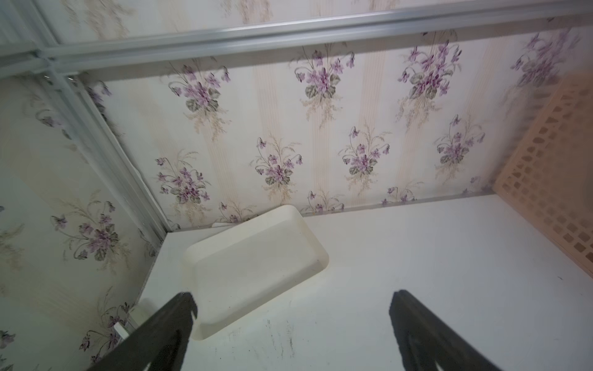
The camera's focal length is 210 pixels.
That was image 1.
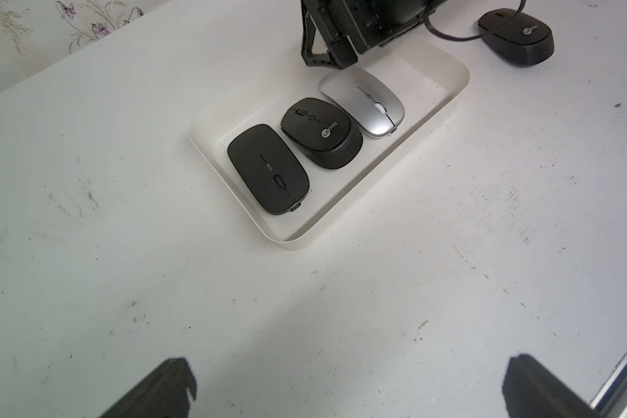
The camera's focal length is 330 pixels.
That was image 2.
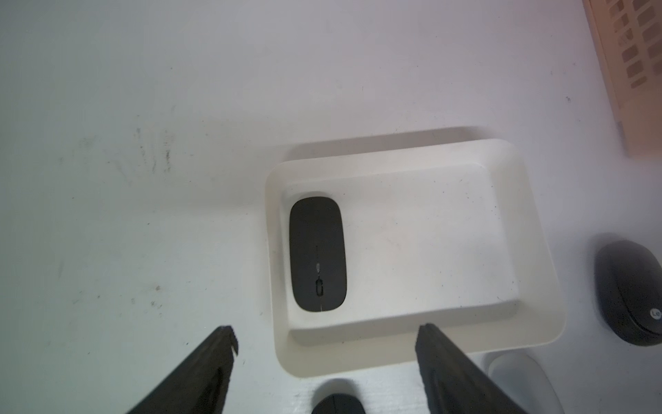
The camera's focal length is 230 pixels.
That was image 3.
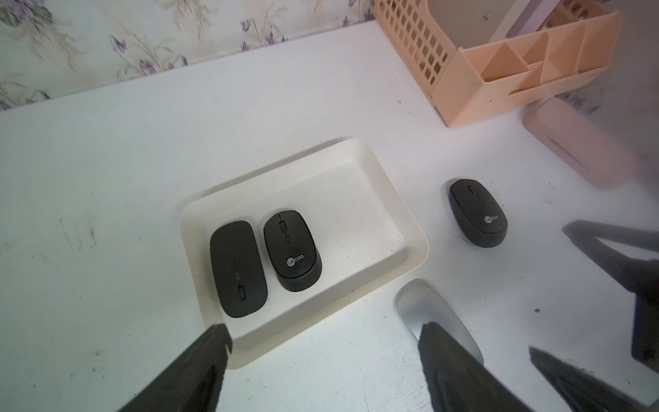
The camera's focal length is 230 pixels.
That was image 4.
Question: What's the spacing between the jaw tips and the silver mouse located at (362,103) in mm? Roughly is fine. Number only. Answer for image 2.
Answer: 321

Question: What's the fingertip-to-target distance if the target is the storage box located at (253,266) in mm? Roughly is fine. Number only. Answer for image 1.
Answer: 368

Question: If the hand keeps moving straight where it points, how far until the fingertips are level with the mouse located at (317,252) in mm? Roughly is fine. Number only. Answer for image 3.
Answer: 126

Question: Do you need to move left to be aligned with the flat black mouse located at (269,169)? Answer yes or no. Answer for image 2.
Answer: Yes.

